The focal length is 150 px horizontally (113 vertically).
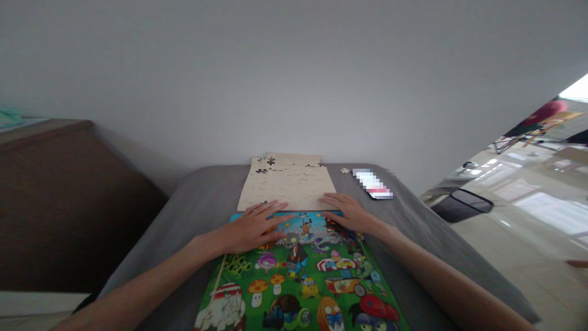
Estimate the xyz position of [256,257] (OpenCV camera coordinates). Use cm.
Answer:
(-7.7, 22.5, 27.3)

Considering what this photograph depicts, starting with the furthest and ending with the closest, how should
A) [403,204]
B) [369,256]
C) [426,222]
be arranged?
[403,204] > [426,222] > [369,256]

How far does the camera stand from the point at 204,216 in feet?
1.10

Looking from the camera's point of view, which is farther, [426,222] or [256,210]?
[426,222]

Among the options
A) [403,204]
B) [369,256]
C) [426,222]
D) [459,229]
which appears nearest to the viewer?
[369,256]

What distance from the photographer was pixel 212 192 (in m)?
0.39

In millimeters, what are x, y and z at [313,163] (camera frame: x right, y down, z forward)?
(57, -13, 538)

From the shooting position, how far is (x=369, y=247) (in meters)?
0.31

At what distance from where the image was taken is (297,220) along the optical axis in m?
0.35

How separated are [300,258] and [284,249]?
0.04 metres

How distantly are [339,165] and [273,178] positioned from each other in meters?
0.26

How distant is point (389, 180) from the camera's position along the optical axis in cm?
50.6

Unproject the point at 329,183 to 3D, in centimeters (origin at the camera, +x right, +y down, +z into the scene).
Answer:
(10.0, 7.5, 47.4)

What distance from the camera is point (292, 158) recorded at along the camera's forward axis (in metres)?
0.53

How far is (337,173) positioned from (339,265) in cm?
33.1

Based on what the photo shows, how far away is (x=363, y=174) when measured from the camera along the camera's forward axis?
20.22 inches

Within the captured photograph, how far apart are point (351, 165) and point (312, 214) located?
1.028 ft

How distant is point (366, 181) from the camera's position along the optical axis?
505 millimetres

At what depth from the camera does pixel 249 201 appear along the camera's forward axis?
381mm

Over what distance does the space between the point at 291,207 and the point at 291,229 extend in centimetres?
6.7

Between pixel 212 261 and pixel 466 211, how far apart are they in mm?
1451

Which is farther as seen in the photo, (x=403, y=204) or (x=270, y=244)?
(x=403, y=204)

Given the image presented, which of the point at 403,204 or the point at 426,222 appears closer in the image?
the point at 426,222
